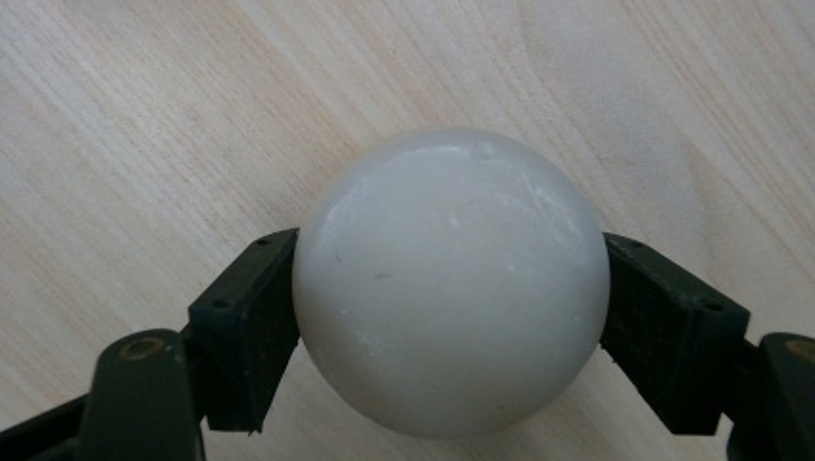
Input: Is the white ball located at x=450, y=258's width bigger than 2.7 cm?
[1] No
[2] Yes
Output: 2
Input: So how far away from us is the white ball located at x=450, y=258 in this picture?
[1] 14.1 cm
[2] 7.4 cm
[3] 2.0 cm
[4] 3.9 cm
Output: 2
